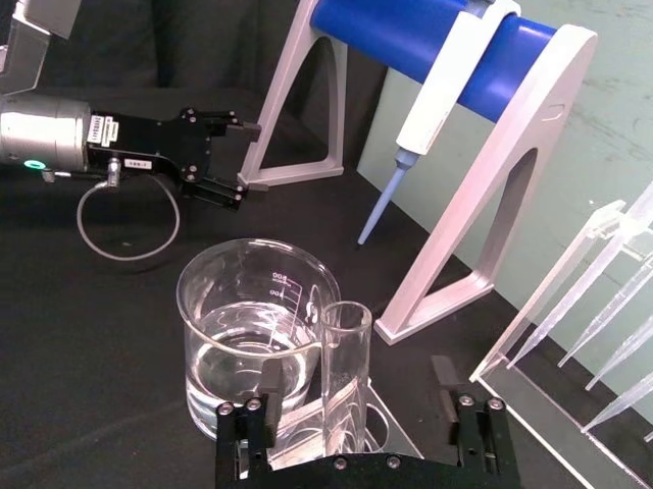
In camera coordinates, the spot at <72, 181> has a depth of 19 in.
How much farther the spot at <620, 390> is than the spot at <123, 347> from the camera: 12 in.
The additional distance from the camera to the spot at <156, 301>, beyond the spot at <85, 473>, is 4 in.
For the spot at <92, 220> versus the spot at <107, 376>, closer to the camera is the spot at <107, 376>.
Going straight from the spot at <72, 181> to the spot at <620, 390> covers 34 in.
A string stretched from the spot at <92, 220> to the spot at <156, 301> would measure 5 in.
